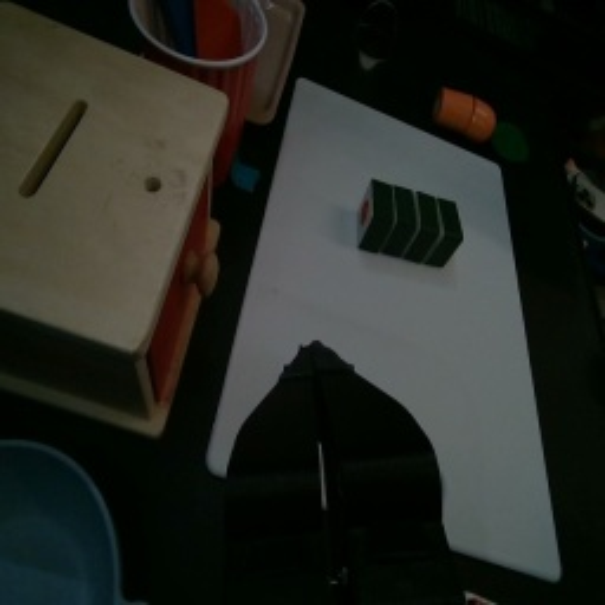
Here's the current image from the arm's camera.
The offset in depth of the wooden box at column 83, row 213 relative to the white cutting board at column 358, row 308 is -0.155 metres.
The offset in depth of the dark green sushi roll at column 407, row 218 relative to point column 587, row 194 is -0.490 metres.
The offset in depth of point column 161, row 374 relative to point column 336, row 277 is -0.102 metres.
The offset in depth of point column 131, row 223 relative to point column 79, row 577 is -0.028 metres.
